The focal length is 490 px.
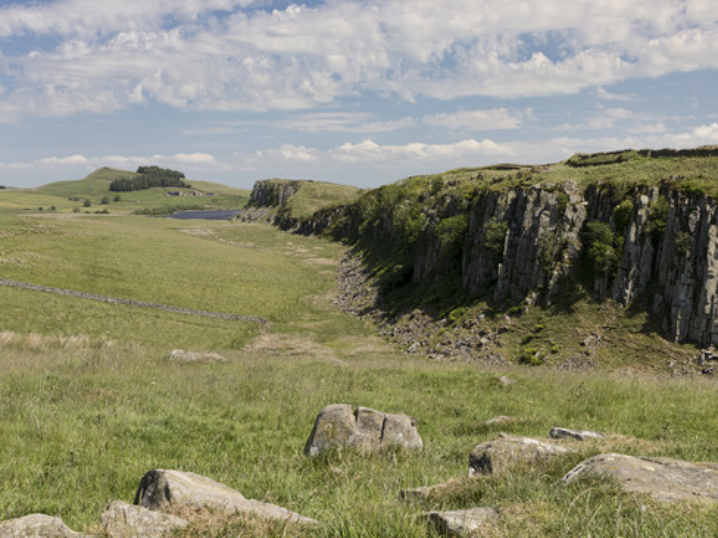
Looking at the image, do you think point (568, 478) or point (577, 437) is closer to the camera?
point (568, 478)

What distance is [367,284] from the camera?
256 feet

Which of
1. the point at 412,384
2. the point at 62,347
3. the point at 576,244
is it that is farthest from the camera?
the point at 576,244

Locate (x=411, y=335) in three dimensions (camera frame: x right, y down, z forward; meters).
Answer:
(5.59, 7.08, 51.41)

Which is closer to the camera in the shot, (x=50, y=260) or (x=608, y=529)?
(x=608, y=529)

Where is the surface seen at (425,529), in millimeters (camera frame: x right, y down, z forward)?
(703, 2716, 5071)

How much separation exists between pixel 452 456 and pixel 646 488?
580cm

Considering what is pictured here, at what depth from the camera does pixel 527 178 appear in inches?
2278

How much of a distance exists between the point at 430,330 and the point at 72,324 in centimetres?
3577

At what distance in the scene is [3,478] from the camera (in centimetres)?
938

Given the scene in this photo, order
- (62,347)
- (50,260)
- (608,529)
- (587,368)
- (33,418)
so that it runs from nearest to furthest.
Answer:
(608,529), (33,418), (62,347), (587,368), (50,260)

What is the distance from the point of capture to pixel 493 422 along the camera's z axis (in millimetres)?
14592

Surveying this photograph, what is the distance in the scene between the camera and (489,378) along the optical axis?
21444 millimetres

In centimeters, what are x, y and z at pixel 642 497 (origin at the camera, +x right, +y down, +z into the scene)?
(337, 272, 563)

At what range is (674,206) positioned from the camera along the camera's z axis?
128 feet

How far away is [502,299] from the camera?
48984mm

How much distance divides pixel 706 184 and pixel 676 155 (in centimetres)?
1438

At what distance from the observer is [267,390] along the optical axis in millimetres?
18109

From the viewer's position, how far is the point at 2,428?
471 inches

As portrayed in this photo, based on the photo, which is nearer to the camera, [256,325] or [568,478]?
[568,478]

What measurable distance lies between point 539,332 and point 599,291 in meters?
6.49

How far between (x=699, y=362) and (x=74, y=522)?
1512 inches

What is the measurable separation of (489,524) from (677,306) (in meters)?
38.6
